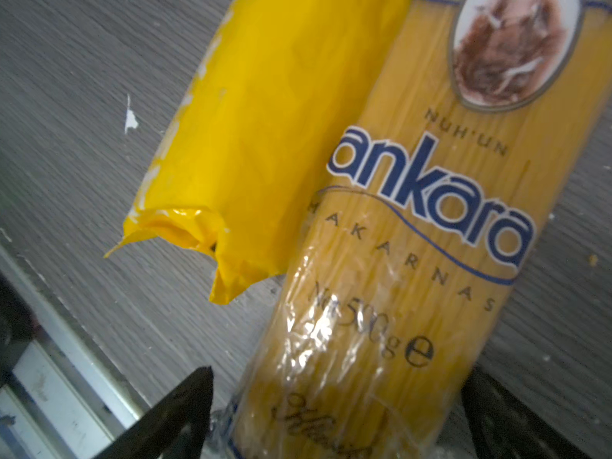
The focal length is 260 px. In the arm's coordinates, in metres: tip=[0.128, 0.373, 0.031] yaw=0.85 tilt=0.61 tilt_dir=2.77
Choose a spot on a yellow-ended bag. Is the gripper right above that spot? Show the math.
Yellow-ended bag: pixel (286, 75)
Going straight down, the gripper lands at: (337, 380)
Offset right in the picture ≈ -0.010 m
Offset up in the picture ≈ 0.095 m
Picture right, in the arm's axes = (cos(yaw), sin(yaw)) = (cos(0.85), sin(0.85)) = (0.660, 0.751)
Picture up, in the arm's axes = (-sin(yaw), cos(yaw)) = (-0.751, 0.660)
Move = offset right · picture right + offset up · picture up = -0.010 · (0.660, 0.751) + 0.095 · (-0.751, 0.660) = (-0.078, 0.055) m
New position = tip + move = (0.128, 0.373) + (-0.078, 0.055) = (0.050, 0.428) m
Length of the move = √((-0.078)² + 0.055²) = 0.095 m
Lined up (within 0.02 m)? 0.095 ≥ 0.02, so no
